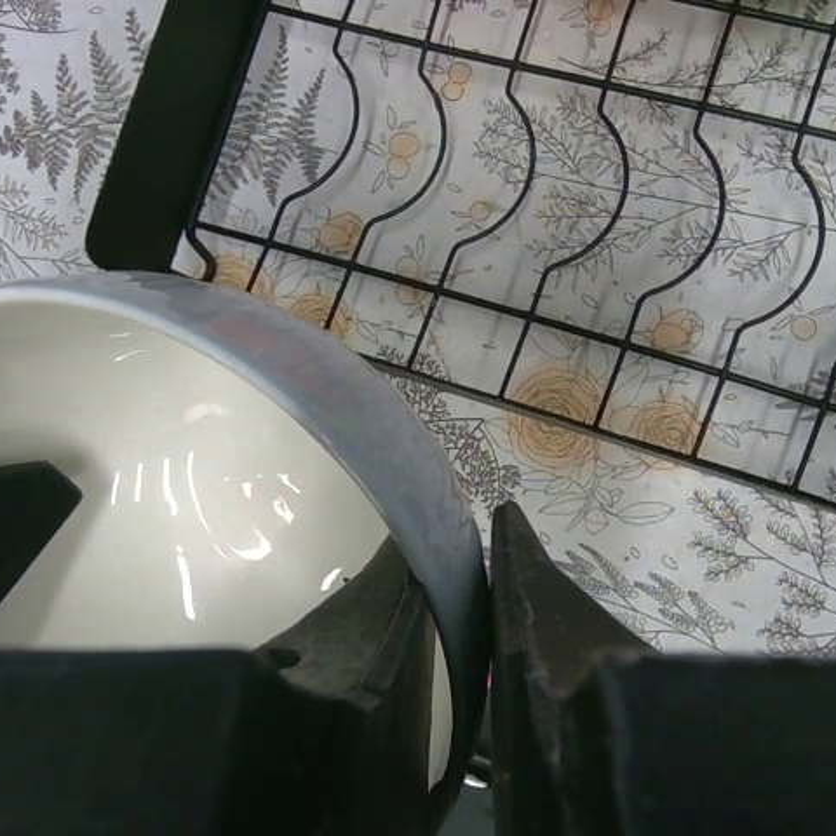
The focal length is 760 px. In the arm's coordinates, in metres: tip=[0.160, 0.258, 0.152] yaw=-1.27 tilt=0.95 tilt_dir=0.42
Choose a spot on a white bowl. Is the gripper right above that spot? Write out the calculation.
White bowl: at (249, 457)
Going straight down, the gripper lands at: (532, 498)
Error right in the image ≈ -0.044 m
Error up in the image ≈ 0.013 m
Image right, in the arm's axes = (cos(yaw), sin(yaw)) = (cos(-1.27), sin(-1.27)) = (0.296, -0.955)
Image up, in the arm's axes = (-sin(yaw), cos(yaw)) = (0.955, 0.296)
Move = error right · image right + error up · image up = -0.044 · (0.296, -0.955) + 0.013 · (0.955, 0.296) = (-0.001, 0.046) m
Target = tip + move = (0.160, 0.258) + (-0.001, 0.046) = (0.159, 0.304) m
Distance to move = √((-0.001)² + 0.046²) = 0.046 m
Lined up (within 0.02 m)? 0.046 ≥ 0.02, so no
